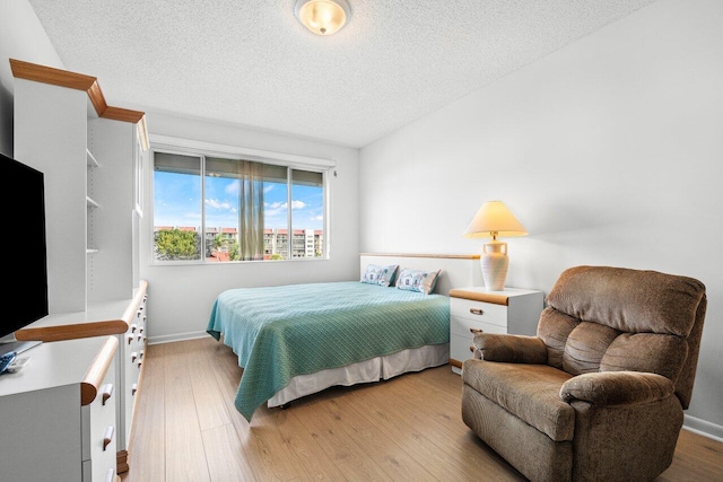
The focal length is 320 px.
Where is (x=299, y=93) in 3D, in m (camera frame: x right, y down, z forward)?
(-0.63, -1.52, 3.30)

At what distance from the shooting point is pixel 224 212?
4297 millimetres

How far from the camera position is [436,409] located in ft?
7.30

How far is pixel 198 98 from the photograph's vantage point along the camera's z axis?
341 centimetres

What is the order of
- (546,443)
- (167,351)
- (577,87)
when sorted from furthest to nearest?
1. (167,351)
2. (577,87)
3. (546,443)

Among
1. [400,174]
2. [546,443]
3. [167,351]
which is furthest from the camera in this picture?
[400,174]

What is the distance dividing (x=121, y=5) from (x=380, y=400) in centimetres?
318

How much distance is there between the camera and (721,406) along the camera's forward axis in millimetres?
1866

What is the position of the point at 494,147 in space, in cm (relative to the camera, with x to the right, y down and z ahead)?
(130, -92, 316)

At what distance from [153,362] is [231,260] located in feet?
5.04

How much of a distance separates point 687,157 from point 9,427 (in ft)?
10.9

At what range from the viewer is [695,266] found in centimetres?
198

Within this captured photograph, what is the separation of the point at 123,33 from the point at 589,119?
3531 millimetres

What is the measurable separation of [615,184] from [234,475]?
2999 mm

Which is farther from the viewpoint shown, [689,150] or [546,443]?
[689,150]

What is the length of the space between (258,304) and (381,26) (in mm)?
2387

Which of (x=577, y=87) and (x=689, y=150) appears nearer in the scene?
(x=689, y=150)

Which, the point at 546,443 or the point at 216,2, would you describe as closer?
the point at 546,443

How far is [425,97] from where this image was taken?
348cm

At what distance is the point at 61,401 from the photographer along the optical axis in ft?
2.92

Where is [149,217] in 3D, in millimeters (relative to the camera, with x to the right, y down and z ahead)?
(-2512, -281, 3822)

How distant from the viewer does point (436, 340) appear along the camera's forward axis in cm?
296

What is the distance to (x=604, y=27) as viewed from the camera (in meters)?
2.37
